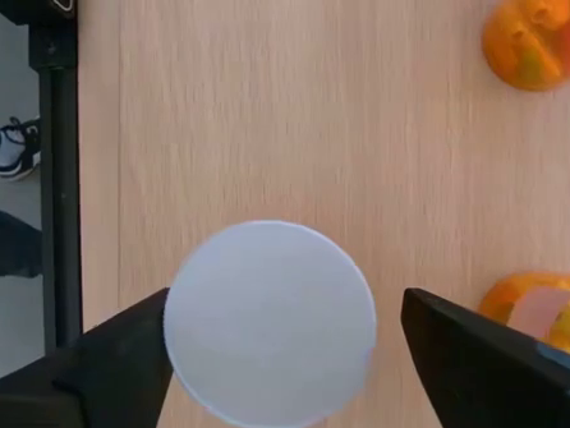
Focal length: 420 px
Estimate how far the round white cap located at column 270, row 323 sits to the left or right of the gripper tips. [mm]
left 8 millimetres
